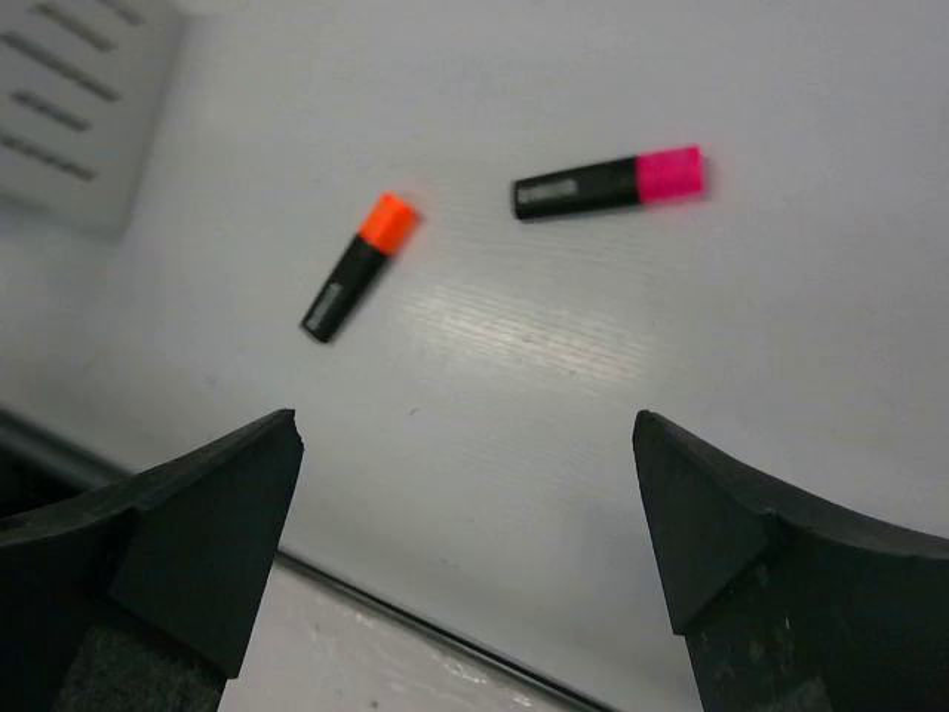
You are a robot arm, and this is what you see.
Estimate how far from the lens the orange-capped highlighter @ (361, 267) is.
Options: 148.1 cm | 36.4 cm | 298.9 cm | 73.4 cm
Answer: 36.4 cm
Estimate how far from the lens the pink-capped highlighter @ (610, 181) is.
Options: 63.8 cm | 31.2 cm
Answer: 31.2 cm
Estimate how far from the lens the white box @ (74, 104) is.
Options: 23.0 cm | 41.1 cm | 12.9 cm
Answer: 41.1 cm
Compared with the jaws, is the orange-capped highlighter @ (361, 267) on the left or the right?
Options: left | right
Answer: left
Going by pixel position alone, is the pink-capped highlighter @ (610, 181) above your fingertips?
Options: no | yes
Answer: yes
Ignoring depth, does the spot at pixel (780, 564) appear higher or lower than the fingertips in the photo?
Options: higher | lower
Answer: lower
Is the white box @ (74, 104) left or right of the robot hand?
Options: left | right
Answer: left
